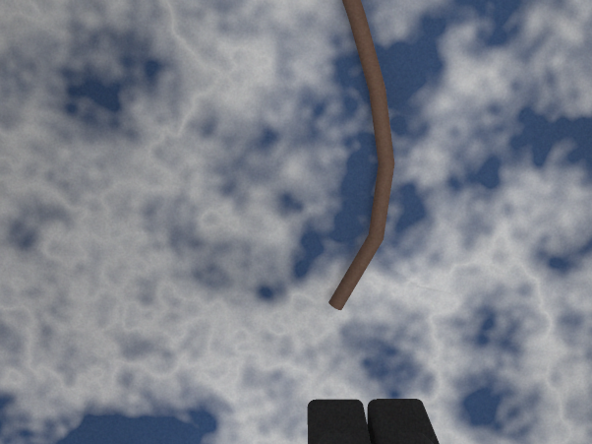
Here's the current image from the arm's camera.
The lateral correction needed for point (570,194) is to the right.
Moving straight along its axis, the tool tip reaches the level of point (371,140) after 6.0 centimetres.
The in-plane displacement between the gripper axis and point (54,153) amounts to 8.3 centimetres to the left and 4.7 centimetres up.
The side-to-side move that centers the gripper on point (371,140) is 0.7 centimetres to the right.
In the gripper frame, the vertical correction needed to align with point (570,194) is 3.5 centimetres up.
The TCP, moving up or down in the tool frame to center on point (371,140), needs to go 5.1 centimetres up.
Projected onto the approach axis, the distance from the fingertips to point (54,153) comes to 6.1 centimetres.
